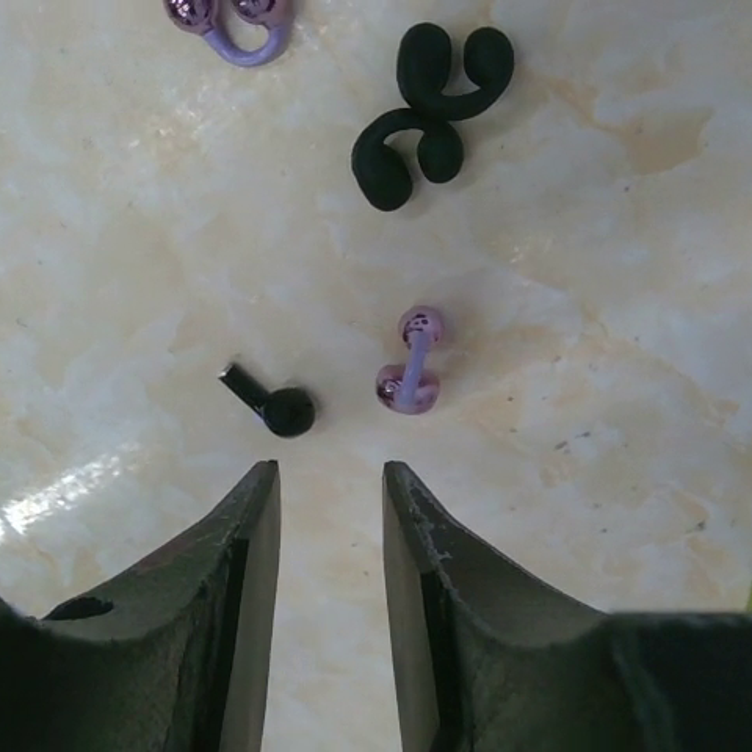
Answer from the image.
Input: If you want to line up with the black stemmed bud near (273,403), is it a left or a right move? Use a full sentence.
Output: Measured against the claw, the black stemmed bud near (273,403) lies left.
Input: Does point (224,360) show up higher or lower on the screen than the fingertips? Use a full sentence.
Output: In the picture, point (224,360) appears higher than the fingertips.
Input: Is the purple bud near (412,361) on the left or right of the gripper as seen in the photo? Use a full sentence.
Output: To reach the purple bud near (412,361), the hand has to go right.
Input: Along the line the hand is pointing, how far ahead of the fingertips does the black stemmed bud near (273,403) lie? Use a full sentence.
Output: The remaining forward travel before the fingers are even with the black stemmed bud near (273,403) is 45 mm.
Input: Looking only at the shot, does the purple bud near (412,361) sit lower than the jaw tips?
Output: No.
